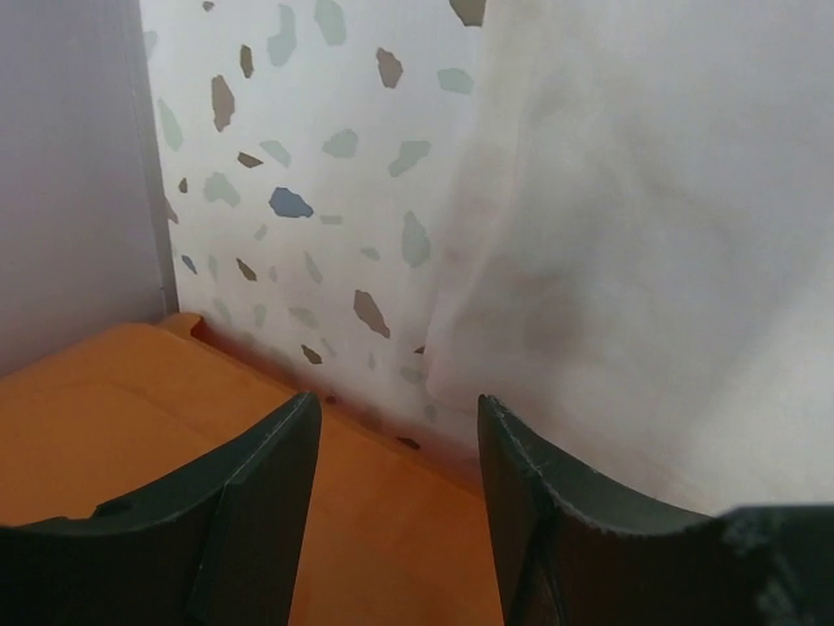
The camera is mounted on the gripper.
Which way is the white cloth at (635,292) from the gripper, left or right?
right
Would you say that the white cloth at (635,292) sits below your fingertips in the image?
no
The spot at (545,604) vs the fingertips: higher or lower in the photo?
lower
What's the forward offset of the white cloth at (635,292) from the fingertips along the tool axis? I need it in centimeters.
2.3
